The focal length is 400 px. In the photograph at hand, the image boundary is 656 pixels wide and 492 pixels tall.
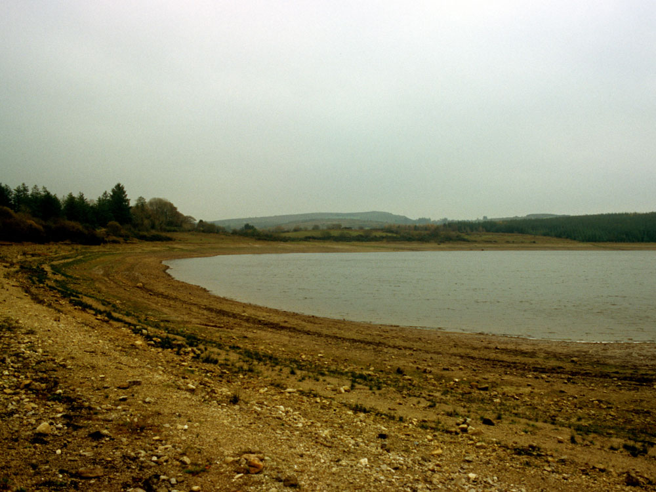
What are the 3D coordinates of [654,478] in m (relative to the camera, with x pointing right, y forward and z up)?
(4.41, 5.41, -3.14)

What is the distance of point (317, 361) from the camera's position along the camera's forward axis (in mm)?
10633

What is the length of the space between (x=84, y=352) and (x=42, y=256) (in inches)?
1104

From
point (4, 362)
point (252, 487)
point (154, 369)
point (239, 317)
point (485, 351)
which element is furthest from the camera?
point (239, 317)

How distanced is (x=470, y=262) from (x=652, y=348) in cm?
5127

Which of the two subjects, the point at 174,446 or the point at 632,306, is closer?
the point at 174,446

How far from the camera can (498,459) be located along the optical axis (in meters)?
5.55

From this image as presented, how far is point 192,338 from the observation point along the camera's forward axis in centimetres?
1113

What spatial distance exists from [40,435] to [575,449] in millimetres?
7286

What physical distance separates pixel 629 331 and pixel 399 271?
29.2 m

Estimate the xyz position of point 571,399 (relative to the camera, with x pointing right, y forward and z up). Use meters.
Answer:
(5.41, 8.91, -3.41)

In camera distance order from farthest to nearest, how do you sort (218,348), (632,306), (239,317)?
(632,306)
(239,317)
(218,348)

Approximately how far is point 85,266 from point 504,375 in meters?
29.3

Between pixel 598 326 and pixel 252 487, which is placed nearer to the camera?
pixel 252 487

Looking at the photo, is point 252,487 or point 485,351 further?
point 485,351

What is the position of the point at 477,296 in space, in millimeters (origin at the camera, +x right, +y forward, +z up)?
(10348, 27766, -3480)

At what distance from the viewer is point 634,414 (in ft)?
26.5

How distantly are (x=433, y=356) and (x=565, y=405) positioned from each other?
4.28 meters

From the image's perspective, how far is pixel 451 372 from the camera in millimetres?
10562

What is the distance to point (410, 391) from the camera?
860 centimetres

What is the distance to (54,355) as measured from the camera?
7004 millimetres

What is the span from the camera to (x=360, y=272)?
44500 millimetres

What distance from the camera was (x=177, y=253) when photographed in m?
59.1
